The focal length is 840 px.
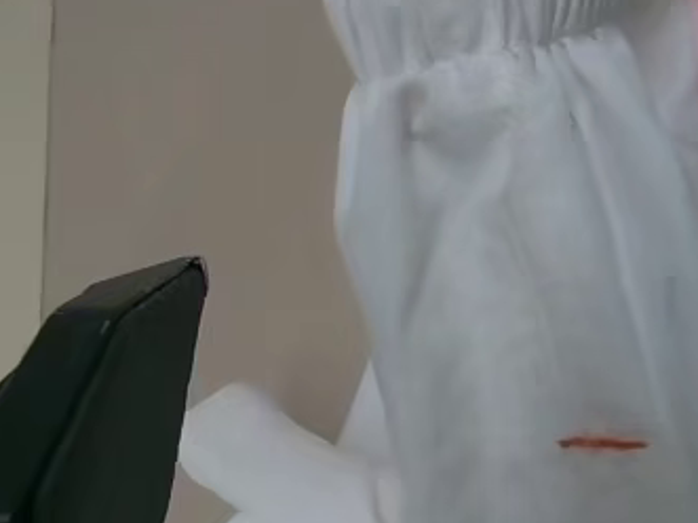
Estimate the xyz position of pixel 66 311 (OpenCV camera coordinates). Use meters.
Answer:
(-0.027, 0.005, 0.081)

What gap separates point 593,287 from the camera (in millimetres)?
96

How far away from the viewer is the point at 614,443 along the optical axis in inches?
3.62

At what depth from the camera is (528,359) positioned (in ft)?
0.309

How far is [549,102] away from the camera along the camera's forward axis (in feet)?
0.330

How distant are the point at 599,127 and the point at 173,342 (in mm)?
56

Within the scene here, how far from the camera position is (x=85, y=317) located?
79 mm

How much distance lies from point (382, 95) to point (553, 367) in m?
0.037

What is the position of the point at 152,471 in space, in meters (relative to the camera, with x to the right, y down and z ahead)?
(-0.019, 0.021, 0.084)

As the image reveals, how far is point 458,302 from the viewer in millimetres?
95

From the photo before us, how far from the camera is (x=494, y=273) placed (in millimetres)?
95

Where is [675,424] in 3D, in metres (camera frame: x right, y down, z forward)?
(0.037, 0.019, 0.093)

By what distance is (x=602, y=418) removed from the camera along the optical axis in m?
0.093

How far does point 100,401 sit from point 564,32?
0.071m

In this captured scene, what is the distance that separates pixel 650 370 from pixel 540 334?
1.4cm

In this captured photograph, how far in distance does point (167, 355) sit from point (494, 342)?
0.117ft

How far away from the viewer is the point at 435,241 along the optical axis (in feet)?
0.315
